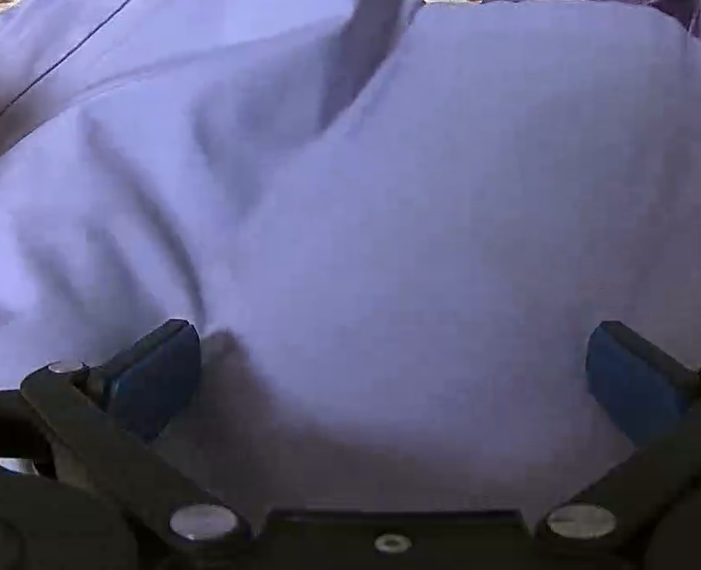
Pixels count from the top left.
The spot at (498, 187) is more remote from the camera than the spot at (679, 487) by 95 millimetres.
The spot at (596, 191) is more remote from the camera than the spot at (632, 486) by 91 millimetres.
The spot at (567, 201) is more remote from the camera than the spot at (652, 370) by 54 millimetres.
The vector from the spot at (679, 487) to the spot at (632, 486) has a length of 6 millimetres.
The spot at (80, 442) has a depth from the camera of 73 millimetres.
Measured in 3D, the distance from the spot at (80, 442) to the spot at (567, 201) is 125 millimetres.
